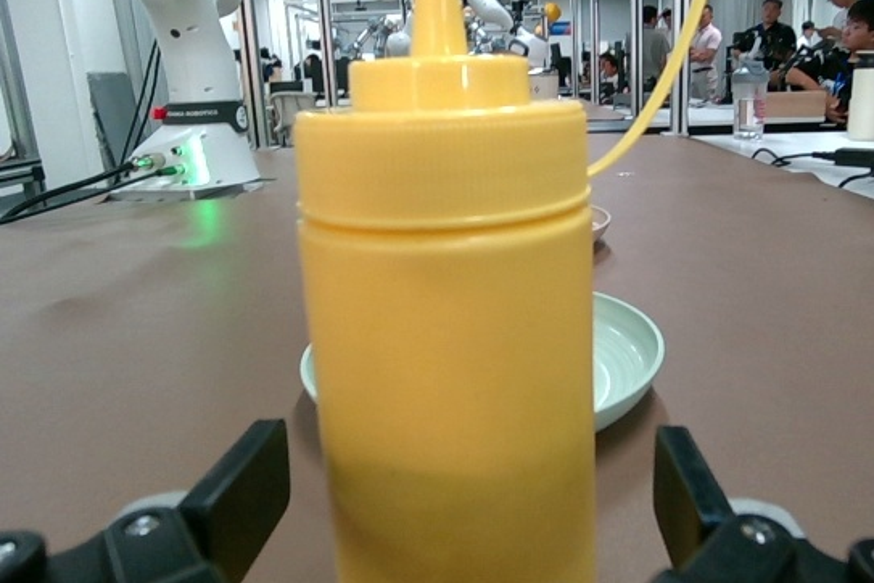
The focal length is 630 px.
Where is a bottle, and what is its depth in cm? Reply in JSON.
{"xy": [448, 264], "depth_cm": 10.7}
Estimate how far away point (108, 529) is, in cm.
10.4
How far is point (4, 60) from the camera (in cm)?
164.5
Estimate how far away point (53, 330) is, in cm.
45.1
